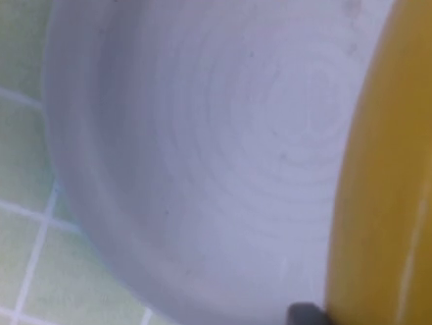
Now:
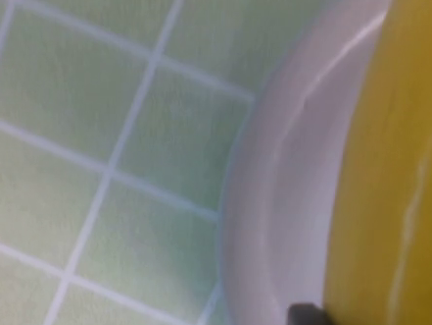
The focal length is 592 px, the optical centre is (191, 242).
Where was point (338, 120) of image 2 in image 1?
[135, 26]
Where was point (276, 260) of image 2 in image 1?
[98, 151]
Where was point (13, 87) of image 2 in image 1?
out of view
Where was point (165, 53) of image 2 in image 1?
out of view
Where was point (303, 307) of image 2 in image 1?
on the gripper
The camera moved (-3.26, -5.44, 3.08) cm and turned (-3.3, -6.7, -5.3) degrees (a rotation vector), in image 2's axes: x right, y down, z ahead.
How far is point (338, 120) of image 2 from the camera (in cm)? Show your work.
In image 1: (135, 26)
Lens distortion: small
With the camera's turn undone = (135, 26) rotated by (3.3, 6.7, 5.3) degrees = (226, -14)
Parallax in y = -14 - 120 = -134 px
Pixels from centre = -14 - 242 = -256 px
Depth = (focal length * move down - pixels from centre * move ahead) / parallax = (592 * (-5.44) - (-256) * 3.08) / (-134) = (-3220.48 - (-788.48)) / (-134) = -2432 / (-134) = 18.1 cm
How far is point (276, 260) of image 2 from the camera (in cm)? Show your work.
In image 1: (98, 151)
Lens distortion: small
With the camera's turn undone = (98, 151) rotated by (3.3, 6.7, 5.3) degrees = (178, 112)
Parallax in y = 112 - 260 = -148 px
Pixels from centre = 112 - 242 = -130 px
Depth = (focal length * move down - pixels from centre * move ahead) / parallax = (592 * (-5.44) - (-130) * 3.08) / (-148) = (-3220.48 - (-400.4)) / (-148) = -2820.08 / (-148) = 19.1 cm
